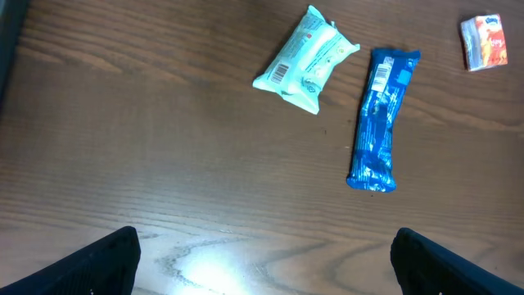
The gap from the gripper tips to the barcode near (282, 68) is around 25.1cm.
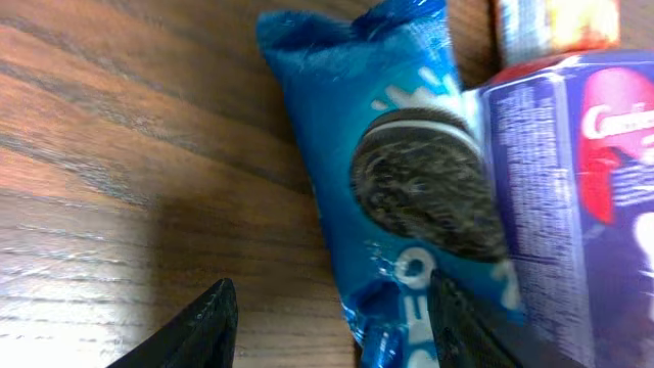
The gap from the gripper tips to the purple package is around 8.5cm.
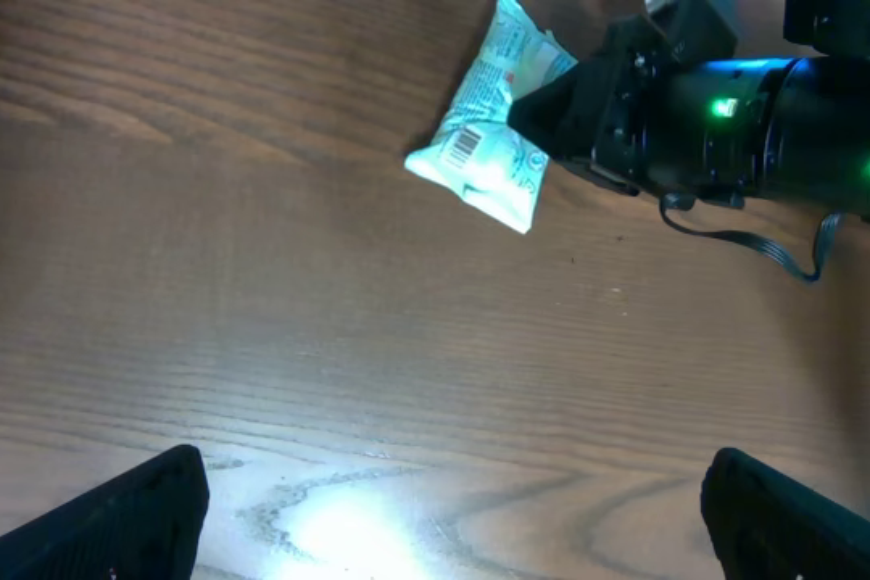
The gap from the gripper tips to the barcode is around 24.8cm.
